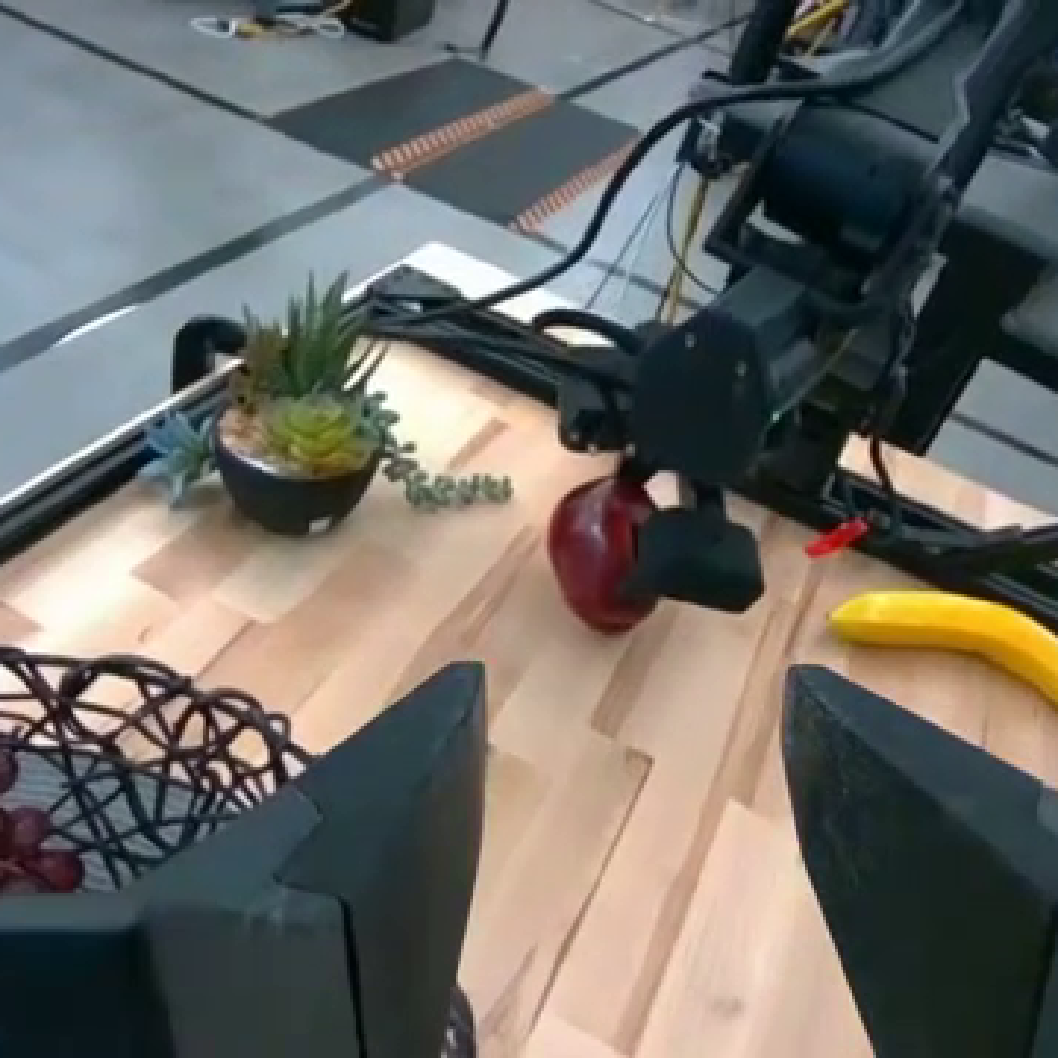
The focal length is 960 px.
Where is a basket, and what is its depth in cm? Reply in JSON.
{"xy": [116, 783], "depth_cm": 39.4}
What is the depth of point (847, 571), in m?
0.709
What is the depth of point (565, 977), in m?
0.425
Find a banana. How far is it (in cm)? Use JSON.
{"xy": [886, 618], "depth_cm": 63.9}
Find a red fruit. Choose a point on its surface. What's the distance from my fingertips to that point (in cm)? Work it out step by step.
Where the fingertips would meet: at (639, 704), depth ≈ 11.0 cm
Red fruit: at (598, 515), depth ≈ 54.6 cm
Ahead = object depth − fingertip depth = 54.6 − 11.0 = 43.6 cm
Right of the fingertips ≈ 1.7 cm
Down from the fingertips ≈ -3.2 cm
Straight-line distance = √(ahead² + right² + down²) = √(43.6² + 1.7² + (-3.2)²) = 43.8 cm
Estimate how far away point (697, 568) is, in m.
0.465
